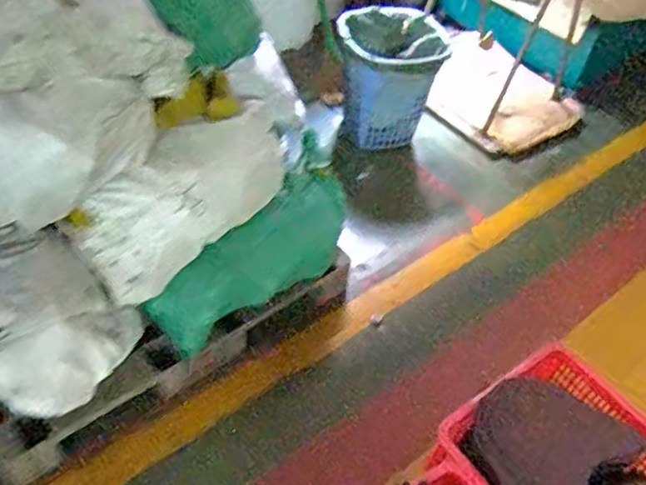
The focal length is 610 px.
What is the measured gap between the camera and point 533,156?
234.6cm

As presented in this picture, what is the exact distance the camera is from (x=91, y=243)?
131.9 centimetres

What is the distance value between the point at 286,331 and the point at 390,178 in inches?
30.79

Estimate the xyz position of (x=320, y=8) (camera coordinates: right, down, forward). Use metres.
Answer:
(-0.012, -0.951, 2.465)

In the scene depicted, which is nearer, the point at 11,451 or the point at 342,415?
the point at 11,451

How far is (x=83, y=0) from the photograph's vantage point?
1.082m

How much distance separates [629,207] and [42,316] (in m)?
1.830

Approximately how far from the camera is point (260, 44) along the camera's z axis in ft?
5.021

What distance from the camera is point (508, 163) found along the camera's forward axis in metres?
2.344

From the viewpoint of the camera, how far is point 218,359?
5.102 feet

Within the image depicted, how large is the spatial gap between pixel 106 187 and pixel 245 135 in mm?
375

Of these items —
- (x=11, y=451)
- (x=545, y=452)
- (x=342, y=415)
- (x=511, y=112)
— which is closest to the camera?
(x=545, y=452)

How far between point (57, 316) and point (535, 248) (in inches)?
55.80

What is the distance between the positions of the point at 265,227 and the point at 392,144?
2.699 ft

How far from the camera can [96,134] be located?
1196 millimetres

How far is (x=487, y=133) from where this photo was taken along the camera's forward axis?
2.320m

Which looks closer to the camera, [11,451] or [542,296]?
[11,451]

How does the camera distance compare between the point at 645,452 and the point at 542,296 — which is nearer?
the point at 645,452

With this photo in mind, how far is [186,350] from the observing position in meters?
1.504

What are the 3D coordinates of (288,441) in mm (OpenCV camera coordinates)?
(-94, 539, 1643)

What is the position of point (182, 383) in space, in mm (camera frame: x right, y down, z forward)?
(-351, 353, 1516)

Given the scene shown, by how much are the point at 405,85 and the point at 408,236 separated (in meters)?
0.522

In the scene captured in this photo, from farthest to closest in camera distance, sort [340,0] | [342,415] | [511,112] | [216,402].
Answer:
[340,0]
[511,112]
[342,415]
[216,402]
